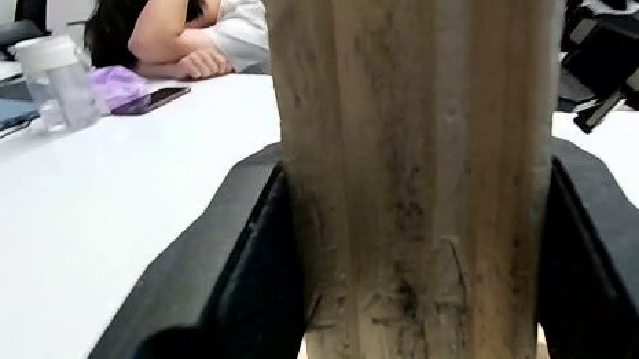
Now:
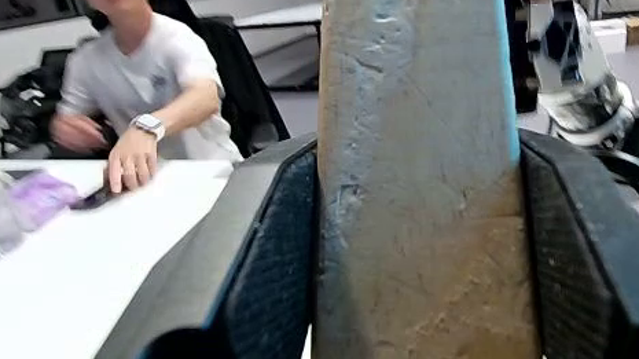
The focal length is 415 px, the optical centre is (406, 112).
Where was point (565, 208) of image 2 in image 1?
on the gripper
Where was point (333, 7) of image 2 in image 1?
moved
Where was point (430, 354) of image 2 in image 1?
moved
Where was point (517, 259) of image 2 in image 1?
moved
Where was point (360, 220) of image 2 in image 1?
moved
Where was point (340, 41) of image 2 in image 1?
moved
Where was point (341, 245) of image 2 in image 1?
moved
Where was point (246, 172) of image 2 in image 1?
on the gripper
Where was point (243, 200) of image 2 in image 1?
on the gripper
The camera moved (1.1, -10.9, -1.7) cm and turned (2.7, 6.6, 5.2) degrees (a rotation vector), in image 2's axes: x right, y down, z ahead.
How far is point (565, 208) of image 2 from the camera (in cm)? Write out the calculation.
Same point in image 1: it moves with the camera, so can't triangulate
Depth ≈ 6.3 cm
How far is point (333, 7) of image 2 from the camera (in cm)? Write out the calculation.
Same point in image 1: it moved, so can't triangulate
Depth ≈ 8.7 cm
